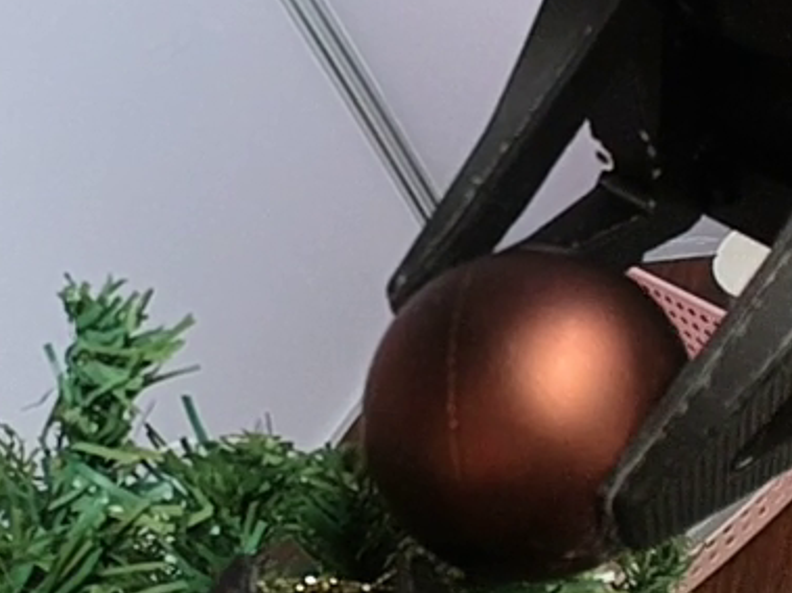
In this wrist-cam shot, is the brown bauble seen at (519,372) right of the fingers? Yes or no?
Yes.
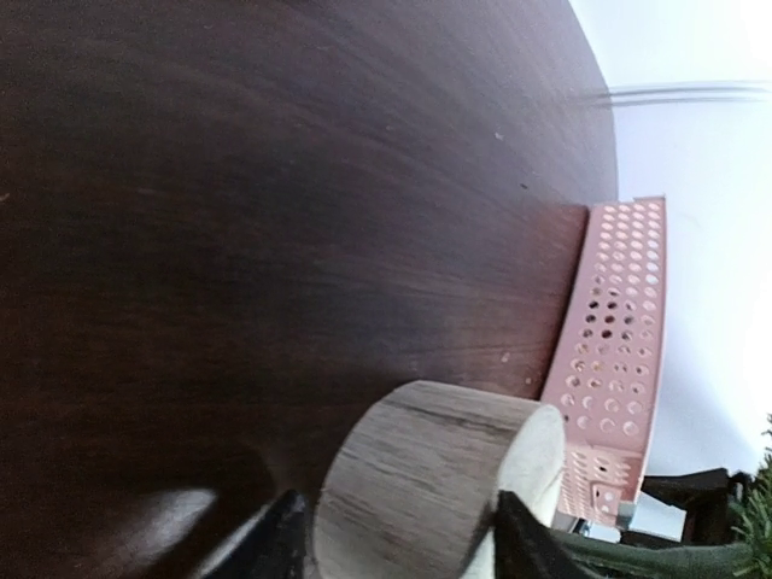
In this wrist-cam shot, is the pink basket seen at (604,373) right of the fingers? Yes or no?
Yes.
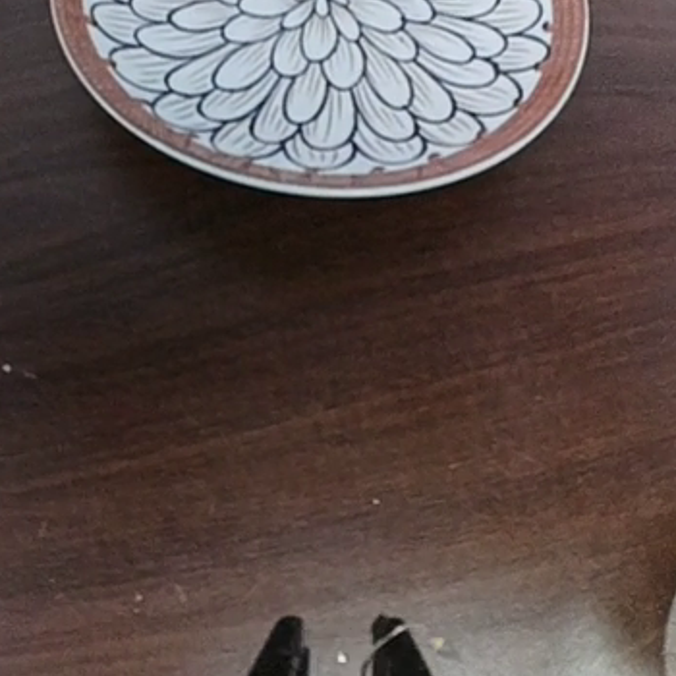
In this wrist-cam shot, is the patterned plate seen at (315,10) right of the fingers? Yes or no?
No.
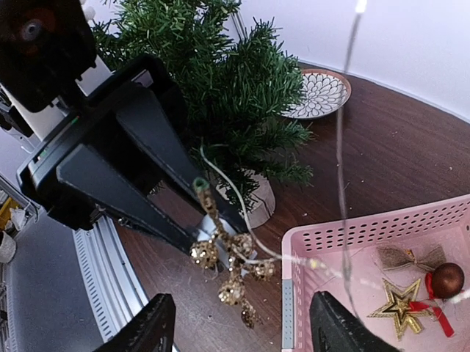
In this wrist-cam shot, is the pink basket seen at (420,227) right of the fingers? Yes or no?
Yes.
